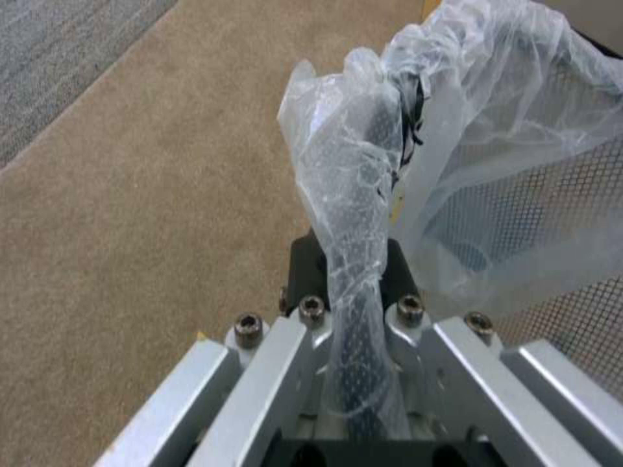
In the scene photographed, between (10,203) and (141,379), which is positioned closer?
(141,379)

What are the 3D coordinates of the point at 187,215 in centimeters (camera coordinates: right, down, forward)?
(-18.1, -2.2, 45.3)

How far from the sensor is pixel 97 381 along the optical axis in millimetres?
337

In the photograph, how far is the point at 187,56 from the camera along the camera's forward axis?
23.63 inches

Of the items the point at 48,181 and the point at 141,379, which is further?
the point at 48,181

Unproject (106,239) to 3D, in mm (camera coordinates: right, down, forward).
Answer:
(-270, 4, 407)

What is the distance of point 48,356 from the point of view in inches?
13.20

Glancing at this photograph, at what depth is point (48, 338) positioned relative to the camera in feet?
1.123

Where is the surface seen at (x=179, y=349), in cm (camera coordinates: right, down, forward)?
(-16.0, 10.1, 37.3)

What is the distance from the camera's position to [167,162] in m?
0.484

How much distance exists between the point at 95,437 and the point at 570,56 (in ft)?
1.444

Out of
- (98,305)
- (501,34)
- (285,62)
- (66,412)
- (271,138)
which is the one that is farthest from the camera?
(285,62)

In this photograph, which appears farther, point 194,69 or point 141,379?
point 194,69

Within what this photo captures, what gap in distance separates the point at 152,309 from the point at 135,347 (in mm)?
38

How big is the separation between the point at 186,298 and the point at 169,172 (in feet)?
0.534

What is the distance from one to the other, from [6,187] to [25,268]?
101 mm

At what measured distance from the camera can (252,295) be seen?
42.8cm

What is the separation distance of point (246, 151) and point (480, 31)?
442mm

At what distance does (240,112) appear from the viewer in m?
0.572

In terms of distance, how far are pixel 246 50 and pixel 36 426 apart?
56.8 centimetres

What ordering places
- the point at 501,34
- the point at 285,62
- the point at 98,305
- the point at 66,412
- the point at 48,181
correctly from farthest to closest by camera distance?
the point at 285,62 → the point at 48,181 → the point at 98,305 → the point at 66,412 → the point at 501,34

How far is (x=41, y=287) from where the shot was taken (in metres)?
0.362

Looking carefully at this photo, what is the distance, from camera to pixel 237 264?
0.440 m
